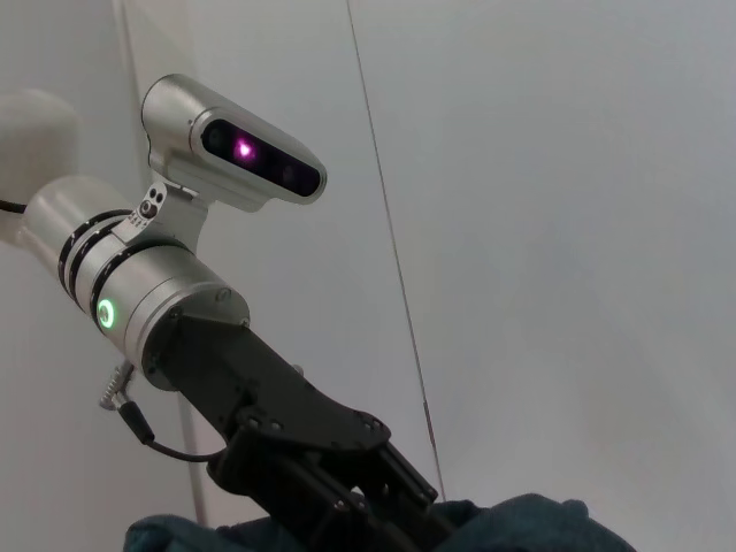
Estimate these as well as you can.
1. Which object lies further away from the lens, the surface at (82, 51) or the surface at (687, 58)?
the surface at (82, 51)
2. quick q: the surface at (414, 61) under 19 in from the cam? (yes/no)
no
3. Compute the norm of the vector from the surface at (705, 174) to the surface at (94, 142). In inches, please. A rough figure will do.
56 in
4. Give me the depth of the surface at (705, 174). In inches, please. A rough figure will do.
17 in
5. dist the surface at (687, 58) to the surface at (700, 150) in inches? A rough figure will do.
2 in
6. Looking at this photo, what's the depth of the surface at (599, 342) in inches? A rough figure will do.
21 in
